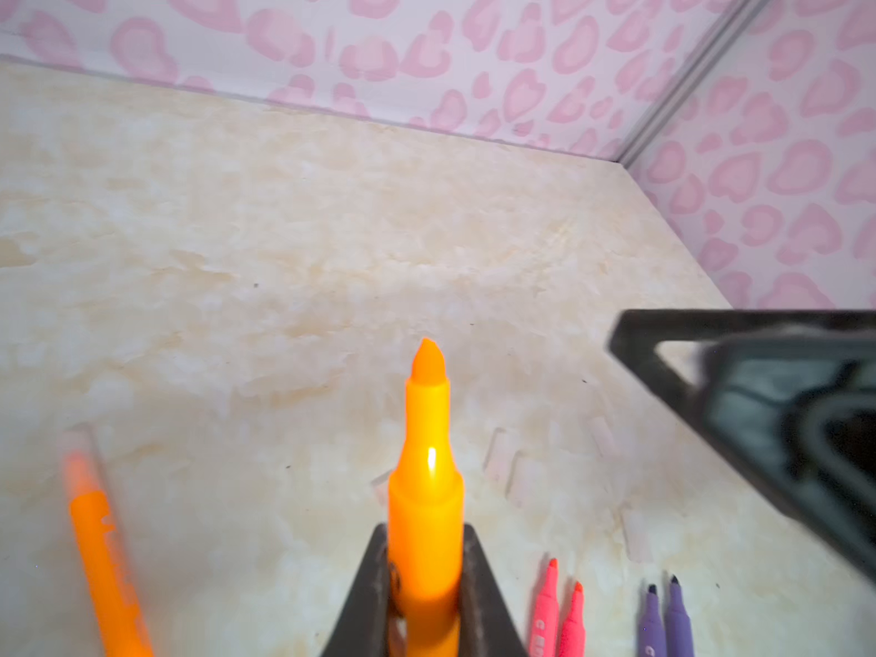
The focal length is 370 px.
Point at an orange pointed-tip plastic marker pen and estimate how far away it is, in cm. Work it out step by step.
Position in the image: (426, 484)
Edges: (388, 502), (463, 502)
Size in pixels = 463 - 388 = 75 px
True size ≈ 1.4 cm
Distance = focal length · true size / size in pixels = 370 · 1.4 / 75 = 6.9 cm
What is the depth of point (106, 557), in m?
0.19
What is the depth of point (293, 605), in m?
0.21
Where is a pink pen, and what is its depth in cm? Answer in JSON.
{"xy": [544, 618], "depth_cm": 24.6}
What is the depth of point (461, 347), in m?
0.35
